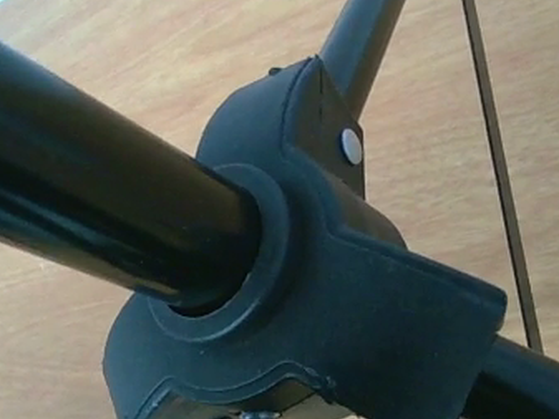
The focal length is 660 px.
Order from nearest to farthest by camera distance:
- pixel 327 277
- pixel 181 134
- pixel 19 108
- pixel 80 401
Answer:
pixel 19 108, pixel 327 277, pixel 80 401, pixel 181 134

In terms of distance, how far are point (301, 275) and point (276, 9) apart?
315 mm

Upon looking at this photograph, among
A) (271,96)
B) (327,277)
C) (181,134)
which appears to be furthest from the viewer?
(181,134)

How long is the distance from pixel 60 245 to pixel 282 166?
3.4 cm

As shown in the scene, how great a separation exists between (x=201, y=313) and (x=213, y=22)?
0.348 metres

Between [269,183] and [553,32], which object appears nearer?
[269,183]

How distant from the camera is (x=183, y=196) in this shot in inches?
3.06

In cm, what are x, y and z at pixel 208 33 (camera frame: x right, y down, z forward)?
(-4.4, -10.7, 40.8)

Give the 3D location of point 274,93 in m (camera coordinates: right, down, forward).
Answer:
(-0.001, -0.018, 0.105)

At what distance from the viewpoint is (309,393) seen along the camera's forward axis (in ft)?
0.273

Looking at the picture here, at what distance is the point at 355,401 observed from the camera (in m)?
0.077

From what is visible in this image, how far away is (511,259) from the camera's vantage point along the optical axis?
0.780 ft

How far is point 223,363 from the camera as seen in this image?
0.287ft

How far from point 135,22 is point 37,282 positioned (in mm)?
195

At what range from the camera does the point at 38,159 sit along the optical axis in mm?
64

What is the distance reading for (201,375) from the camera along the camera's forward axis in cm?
8.9

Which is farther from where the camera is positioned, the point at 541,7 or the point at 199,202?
the point at 541,7

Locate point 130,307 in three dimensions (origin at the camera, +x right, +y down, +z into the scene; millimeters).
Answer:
(-25, 16, 106)

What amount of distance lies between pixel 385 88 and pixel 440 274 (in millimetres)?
237

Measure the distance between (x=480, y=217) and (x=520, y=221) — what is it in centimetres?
1.5

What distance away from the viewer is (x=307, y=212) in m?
0.087

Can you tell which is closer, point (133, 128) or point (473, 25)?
point (133, 128)

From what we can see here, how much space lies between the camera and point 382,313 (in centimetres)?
7.9
